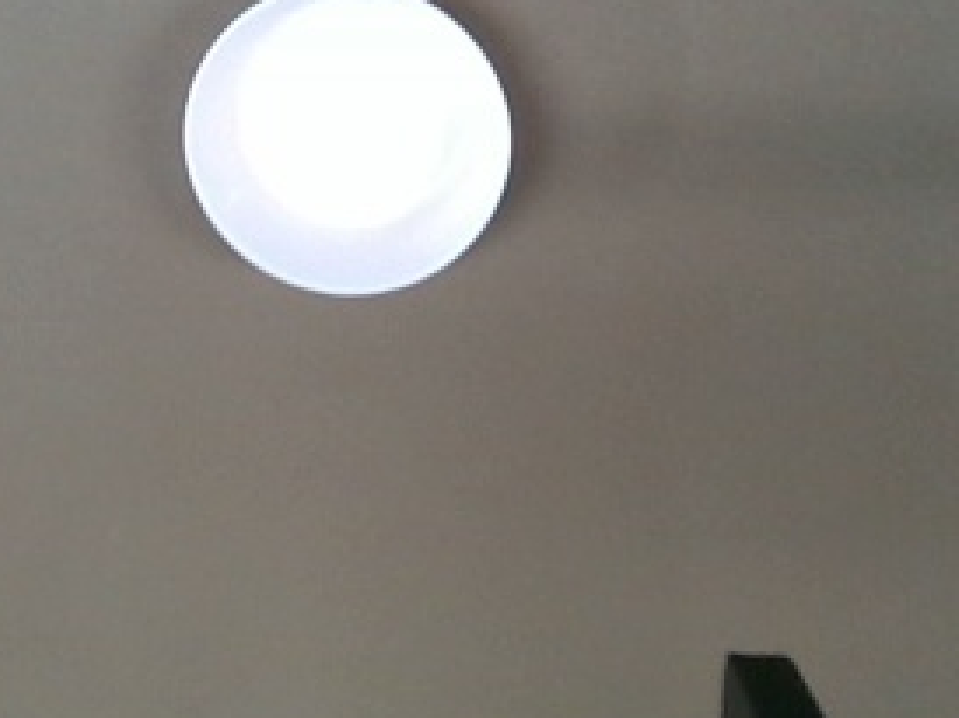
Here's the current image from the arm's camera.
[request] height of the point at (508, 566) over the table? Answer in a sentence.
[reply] The point at (508, 566) is 0.0 inches above the table.
